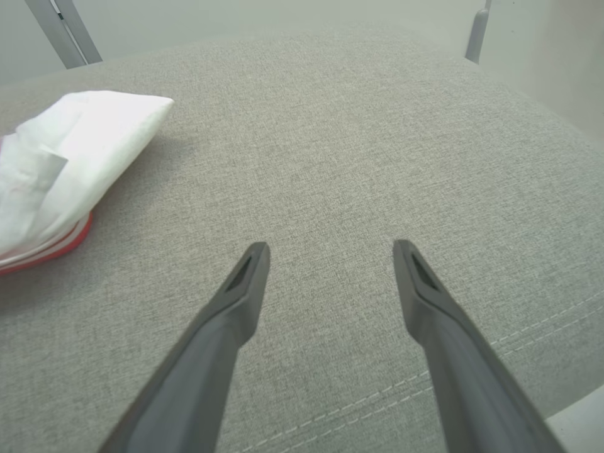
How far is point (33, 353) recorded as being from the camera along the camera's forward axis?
0.151 metres

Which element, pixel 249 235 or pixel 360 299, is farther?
pixel 249 235

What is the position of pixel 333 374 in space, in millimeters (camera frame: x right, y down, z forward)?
(14, 69, 143)

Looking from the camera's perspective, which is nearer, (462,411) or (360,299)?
(462,411)

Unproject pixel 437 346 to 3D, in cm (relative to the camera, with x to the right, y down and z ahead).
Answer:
(3.1, 2.8, 7.0)

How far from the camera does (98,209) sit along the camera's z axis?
0.648ft

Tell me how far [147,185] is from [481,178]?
0.220 meters

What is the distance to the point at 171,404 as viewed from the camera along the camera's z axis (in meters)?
0.057

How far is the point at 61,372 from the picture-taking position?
0.481 feet

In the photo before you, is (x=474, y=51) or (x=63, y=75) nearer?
(x=63, y=75)

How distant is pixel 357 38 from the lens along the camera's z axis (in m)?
0.356

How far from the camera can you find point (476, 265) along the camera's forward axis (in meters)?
0.165

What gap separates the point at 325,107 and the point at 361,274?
0.153 metres

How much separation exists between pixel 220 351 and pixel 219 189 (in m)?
0.144

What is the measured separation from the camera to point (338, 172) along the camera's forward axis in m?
0.206

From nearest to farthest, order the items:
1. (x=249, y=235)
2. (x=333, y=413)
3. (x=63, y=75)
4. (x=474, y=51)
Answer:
(x=333, y=413) → (x=249, y=235) → (x=63, y=75) → (x=474, y=51)

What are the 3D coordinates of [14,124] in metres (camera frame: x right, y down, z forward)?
(-0.252, -0.089, 0.273)

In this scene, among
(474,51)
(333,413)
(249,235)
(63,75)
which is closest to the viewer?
(333,413)

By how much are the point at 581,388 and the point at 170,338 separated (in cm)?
23.0

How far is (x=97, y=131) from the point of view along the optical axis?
189 mm

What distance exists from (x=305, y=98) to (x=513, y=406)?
25.7 centimetres

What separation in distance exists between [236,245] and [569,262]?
188 millimetres

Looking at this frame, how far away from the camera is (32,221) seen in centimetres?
14.3
